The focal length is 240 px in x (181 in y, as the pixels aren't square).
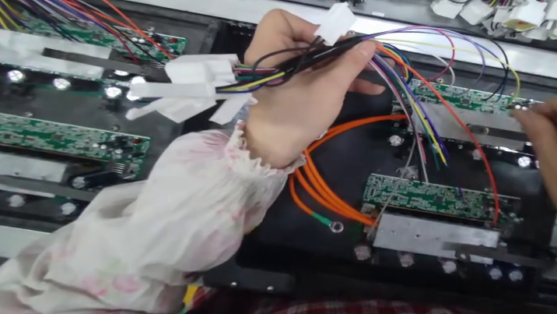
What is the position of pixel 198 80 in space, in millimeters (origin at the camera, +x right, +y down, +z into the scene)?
(-36, -47, 122)

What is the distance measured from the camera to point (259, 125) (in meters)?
0.153

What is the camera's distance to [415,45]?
0.194m

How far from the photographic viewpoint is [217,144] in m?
0.178

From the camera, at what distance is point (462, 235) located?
0.686 ft

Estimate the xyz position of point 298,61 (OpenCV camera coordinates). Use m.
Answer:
(0.008, -0.067, 0.126)

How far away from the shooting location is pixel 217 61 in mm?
122

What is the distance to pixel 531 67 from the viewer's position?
0.165 meters

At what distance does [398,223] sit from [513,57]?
24.7 centimetres

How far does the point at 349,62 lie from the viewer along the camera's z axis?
139 millimetres

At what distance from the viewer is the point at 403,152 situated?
229 mm

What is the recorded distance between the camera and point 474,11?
6.60 inches

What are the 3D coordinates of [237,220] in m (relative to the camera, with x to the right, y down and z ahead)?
(-0.019, 0.045, 0.173)
